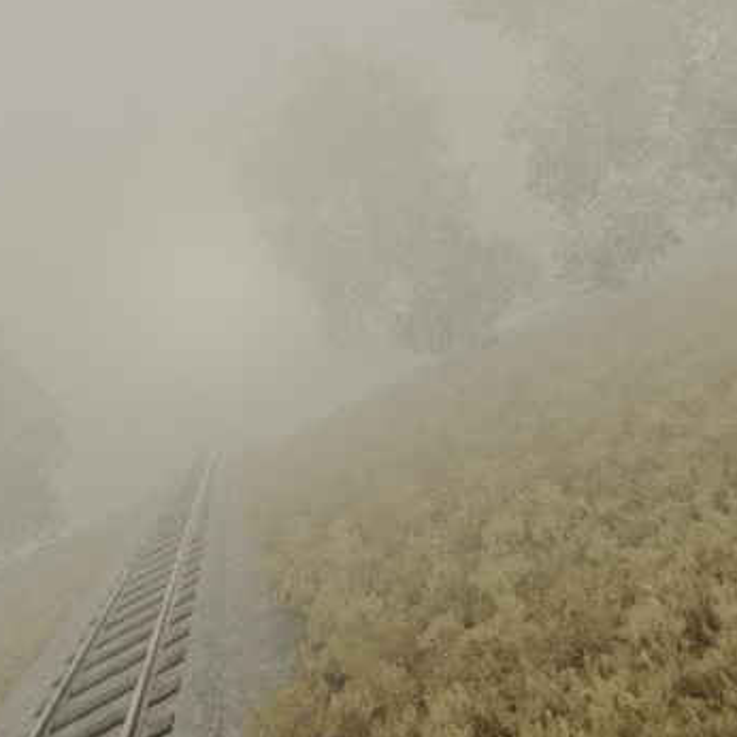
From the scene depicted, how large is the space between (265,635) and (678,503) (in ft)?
20.0

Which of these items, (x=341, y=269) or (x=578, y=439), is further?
(x=341, y=269)

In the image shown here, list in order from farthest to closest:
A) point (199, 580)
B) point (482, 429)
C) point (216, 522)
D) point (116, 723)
point (216, 522)
point (482, 429)
point (199, 580)
point (116, 723)

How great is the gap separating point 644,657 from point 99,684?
8.61 m

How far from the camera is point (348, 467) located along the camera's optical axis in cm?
2022

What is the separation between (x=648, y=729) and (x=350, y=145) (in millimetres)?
28940

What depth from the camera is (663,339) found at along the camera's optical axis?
18.0 m

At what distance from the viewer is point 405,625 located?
368 inches

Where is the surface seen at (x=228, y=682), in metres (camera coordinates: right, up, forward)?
(-1.86, -4.01, 9.66)

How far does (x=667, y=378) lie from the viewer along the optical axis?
14.3m

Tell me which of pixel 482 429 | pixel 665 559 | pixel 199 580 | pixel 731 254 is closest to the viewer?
pixel 665 559

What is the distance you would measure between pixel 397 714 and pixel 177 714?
2998mm

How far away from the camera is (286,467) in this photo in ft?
93.2

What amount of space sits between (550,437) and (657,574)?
739 centimetres

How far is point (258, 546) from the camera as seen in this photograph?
54.4 ft

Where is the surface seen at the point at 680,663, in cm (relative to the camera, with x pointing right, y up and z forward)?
(286, -262, 689)

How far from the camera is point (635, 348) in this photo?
19.2m

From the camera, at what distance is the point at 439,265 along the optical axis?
32.9m

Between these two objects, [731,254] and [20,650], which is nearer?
[20,650]

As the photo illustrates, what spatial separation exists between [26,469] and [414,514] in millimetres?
27093

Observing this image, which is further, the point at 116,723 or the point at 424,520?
the point at 424,520

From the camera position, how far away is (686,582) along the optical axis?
7.25 metres
